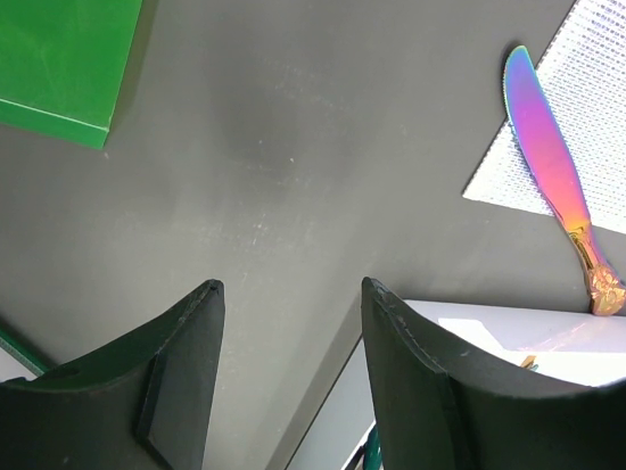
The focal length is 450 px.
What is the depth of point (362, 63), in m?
0.155
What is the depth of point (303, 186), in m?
0.177
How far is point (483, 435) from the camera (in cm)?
5.3
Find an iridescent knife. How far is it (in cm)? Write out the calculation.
Location: (556, 184)
Opposite edges: (539, 191), (577, 175)
Size in the image = √((577 - 539)² + (191 - 175)²) = 41 px
Actual size ≈ 2.0 cm
Distance from the camera = focal length · actual size / size in the image = 450 · 2.0 / 41 = 22.0 cm
